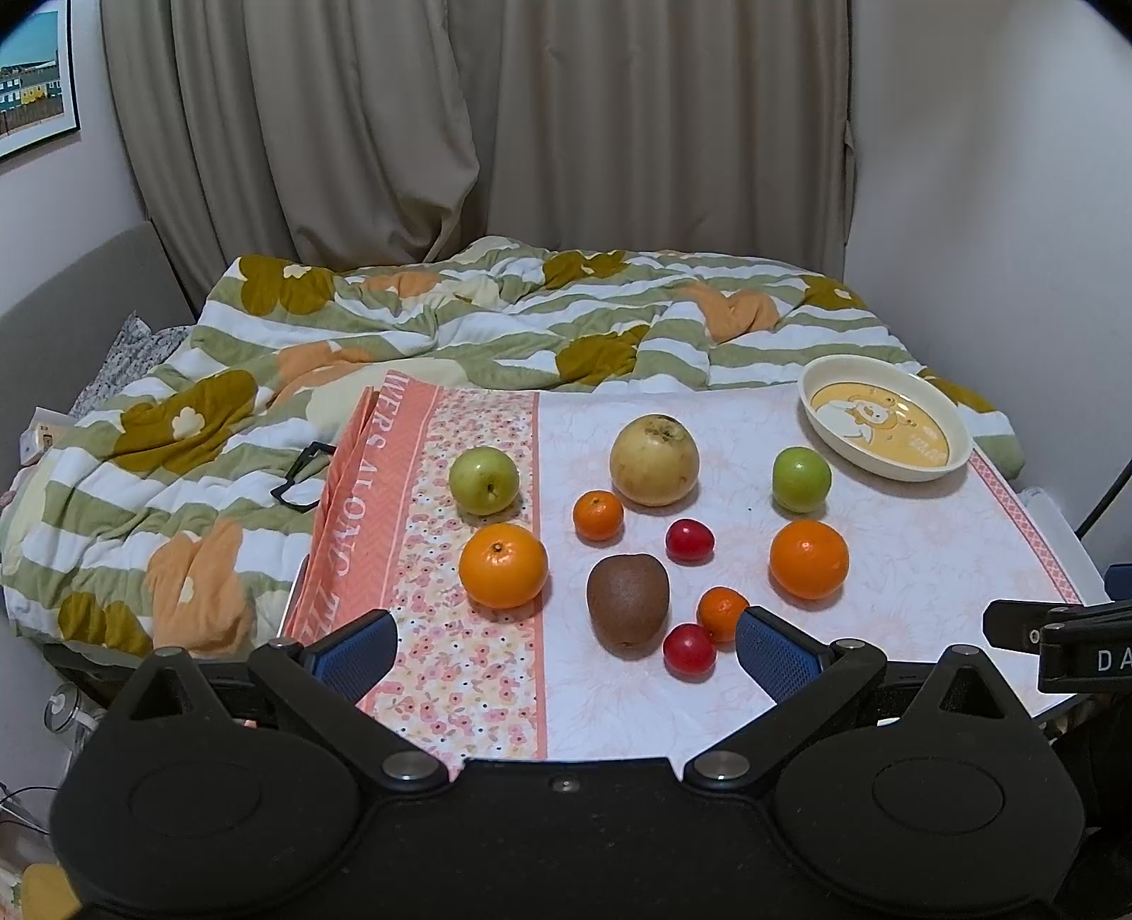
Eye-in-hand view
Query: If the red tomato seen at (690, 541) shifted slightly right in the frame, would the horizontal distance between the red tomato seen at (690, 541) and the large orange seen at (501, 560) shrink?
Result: no
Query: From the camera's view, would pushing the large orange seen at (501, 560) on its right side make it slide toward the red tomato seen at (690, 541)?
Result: no
